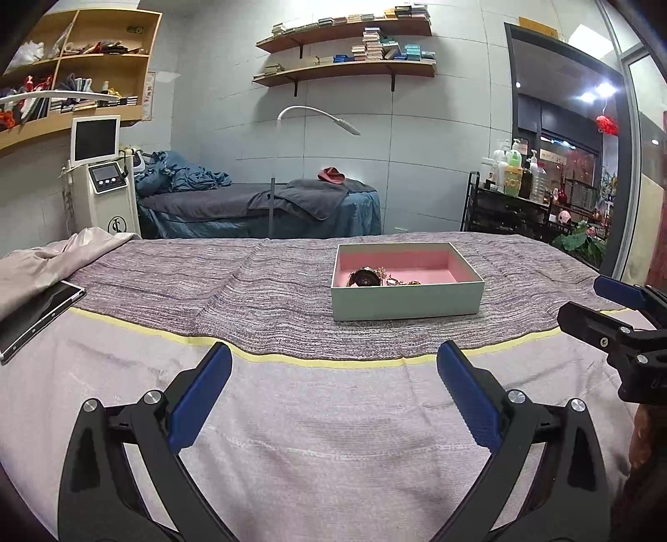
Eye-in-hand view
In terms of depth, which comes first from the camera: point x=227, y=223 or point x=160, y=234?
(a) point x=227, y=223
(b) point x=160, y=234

a

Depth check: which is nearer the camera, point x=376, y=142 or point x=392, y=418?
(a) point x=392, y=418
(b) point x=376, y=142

a

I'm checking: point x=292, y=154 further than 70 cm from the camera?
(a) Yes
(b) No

a

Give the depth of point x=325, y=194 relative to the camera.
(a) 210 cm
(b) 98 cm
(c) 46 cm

b

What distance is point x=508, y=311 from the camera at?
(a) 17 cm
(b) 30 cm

b

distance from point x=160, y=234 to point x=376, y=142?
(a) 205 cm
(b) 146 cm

b

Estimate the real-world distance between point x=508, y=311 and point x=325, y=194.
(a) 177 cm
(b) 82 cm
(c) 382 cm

b

